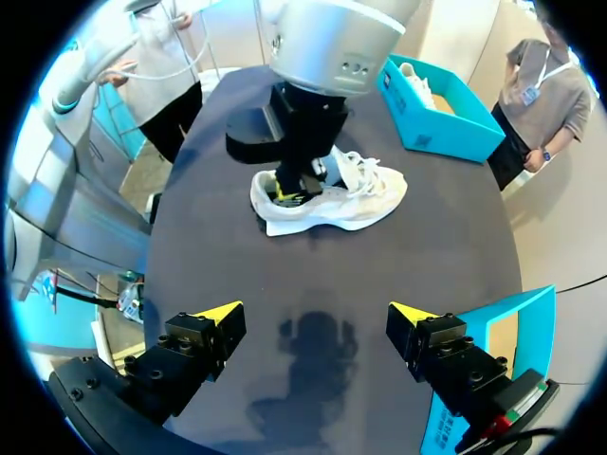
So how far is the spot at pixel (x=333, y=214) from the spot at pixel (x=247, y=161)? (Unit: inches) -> 7.2
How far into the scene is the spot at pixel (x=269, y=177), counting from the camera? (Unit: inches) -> 12.1
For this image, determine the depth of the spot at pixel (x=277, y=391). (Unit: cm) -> 27.4
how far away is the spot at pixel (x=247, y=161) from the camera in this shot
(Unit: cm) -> 17.5
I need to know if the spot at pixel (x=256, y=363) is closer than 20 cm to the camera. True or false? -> False.
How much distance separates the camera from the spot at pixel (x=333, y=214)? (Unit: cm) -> 32.6
